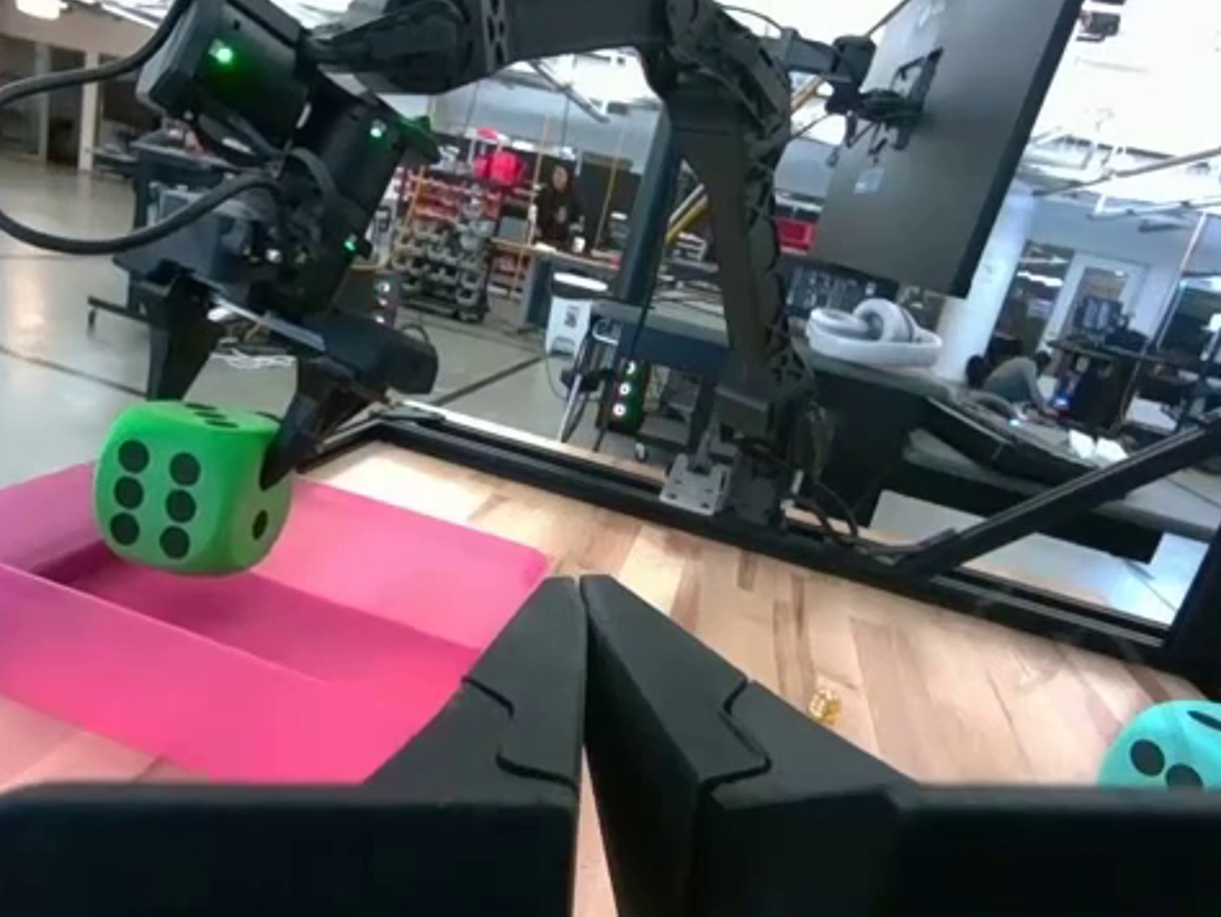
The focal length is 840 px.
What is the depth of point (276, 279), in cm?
41.5
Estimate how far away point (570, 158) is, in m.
4.60
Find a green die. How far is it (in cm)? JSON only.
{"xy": [191, 519], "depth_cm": 41.1}
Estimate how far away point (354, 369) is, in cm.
41.0
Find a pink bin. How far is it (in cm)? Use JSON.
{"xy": [266, 673], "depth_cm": 32.3}
